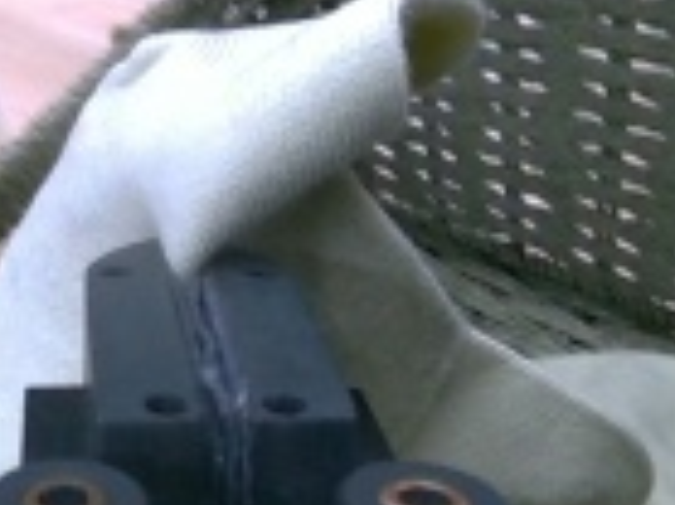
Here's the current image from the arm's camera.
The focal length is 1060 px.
From the camera's point of view, is pixel (580, 473) more than 3 inches away?
Answer:
Yep
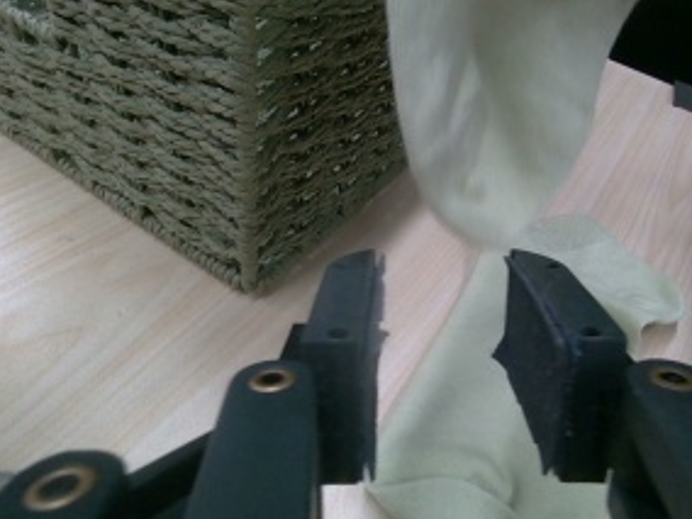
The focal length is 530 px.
From the camera's point of view, is pixel (196, 25) more than 3 inches away?
Answer:
Yep
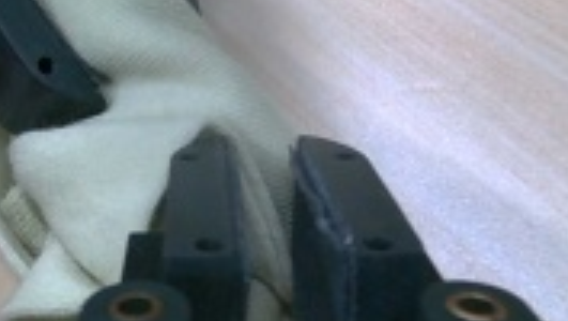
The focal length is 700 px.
From the camera's point of view, is pixel (518, 306) more than 4 inches away?
Answer:
Nope
